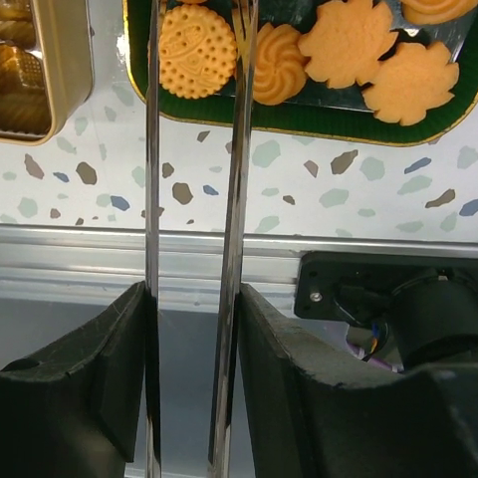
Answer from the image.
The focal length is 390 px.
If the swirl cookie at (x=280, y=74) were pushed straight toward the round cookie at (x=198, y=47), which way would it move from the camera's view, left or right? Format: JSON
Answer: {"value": "left"}
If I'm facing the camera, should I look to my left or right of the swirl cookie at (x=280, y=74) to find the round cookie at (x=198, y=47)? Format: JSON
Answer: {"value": "right"}
